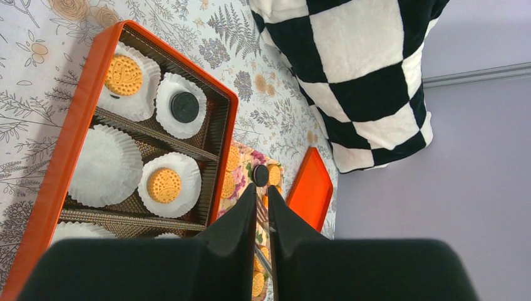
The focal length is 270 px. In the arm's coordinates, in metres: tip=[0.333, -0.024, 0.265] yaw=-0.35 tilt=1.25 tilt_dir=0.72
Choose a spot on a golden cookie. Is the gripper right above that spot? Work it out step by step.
Golden cookie: at (124, 79)
Spot straight below the gripper: (78, 184)
Offset right in the image ≈ 0.036 m
Offset up in the image ≈ 0.127 m
Image right, in the arm's axes = (cos(yaw), sin(yaw)) = (cos(-0.35), sin(-0.35)) = (0.939, -0.343)
Image up, in the arm's axes = (-sin(yaw), cos(yaw)) = (0.343, 0.939)
Move = offset right × image right + offset up × image up = 0.036 × (0.939, -0.343) + 0.127 × (0.343, 0.939) = (0.077, 0.107) m
Goal = tip + move = (0.333, -0.024) + (0.077, 0.107) = (0.410, 0.083) m
Distance to move = √(0.077² + 0.107²) = 0.132 m
Lined up (within 0.02 m)? 0.132 ≥ 0.02, so no
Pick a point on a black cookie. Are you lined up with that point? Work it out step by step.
Black cookie: at (183, 103)
Spot straight below the gripper: (78, 184)
Offset right in the image ≈ 0.126 m
Offset up in the image ≈ 0.119 m
Image right, in the arm's axes = (cos(yaw), sin(yaw)) = (cos(-0.35), sin(-0.35)) = (0.939, -0.343)
Image up, in the arm's axes = (-sin(yaw), cos(yaw)) = (0.343, 0.939)
Move = offset right × image right + offset up × image up = 0.126 × (0.939, -0.343) + 0.119 × (0.343, 0.939) = (0.159, 0.069) m
Goal = tip + move = (0.333, -0.024) + (0.159, 0.069) = (0.492, 0.045) m
Distance to move = √(0.159² + 0.069²) = 0.173 m
Lined up (within 0.02 m)? 0.173 ≥ 0.02, so no
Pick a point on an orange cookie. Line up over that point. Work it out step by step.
Orange cookie: at (273, 168)
Spot straight below the gripper: (78, 184)
Offset right in the image ≈ 0.377 m
Offset up in the image ≈ 0.035 m
Image right, in the arm's axes = (cos(yaw), sin(yaw)) = (cos(-0.35), sin(-0.35)) = (0.939, -0.343)
Image up, in the arm's axes = (-sin(yaw), cos(yaw)) = (0.343, 0.939)
Move = offset right × image right + offset up × image up = 0.377 × (0.939, -0.343) + 0.035 × (0.343, 0.939) = (0.366, -0.096) m
Goal = tip + move = (0.333, -0.024) + (0.366, -0.096) = (0.699, -0.120) m
Distance to move = √(0.366² + (-0.096)²) = 0.378 m
Lined up before the move (within 0.02 m)? 0.378 ≥ 0.02, so no
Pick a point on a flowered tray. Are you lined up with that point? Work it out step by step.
Flowered tray: at (253, 158)
Spot straight below the gripper: (78, 184)
Offset right in the image ≈ 0.315 m
Offset up in the image ≈ 0.054 m
Image right, in the arm's axes = (cos(yaw), sin(yaw)) = (cos(-0.35), sin(-0.35)) = (0.939, -0.343)
Image up, in the arm's axes = (-sin(yaw), cos(yaw)) = (0.343, 0.939)
Move = offset right × image right + offset up × image up = 0.315 × (0.939, -0.343) + 0.054 × (0.343, 0.939) = (0.314, -0.057) m
Goal = tip + move = (0.333, -0.024) + (0.314, -0.057) = (0.647, -0.081) m
Distance to move = √(0.314² + (-0.057)²) = 0.319 m
Lined up (within 0.02 m)? 0.319 ≥ 0.02, so no
